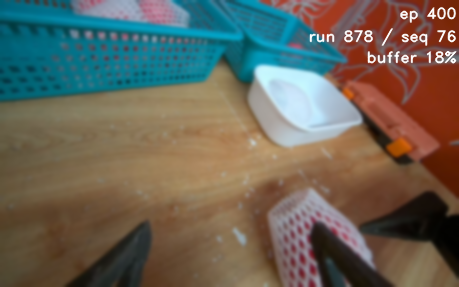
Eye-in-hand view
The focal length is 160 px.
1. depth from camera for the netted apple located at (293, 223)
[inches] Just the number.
6.9
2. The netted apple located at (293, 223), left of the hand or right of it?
right
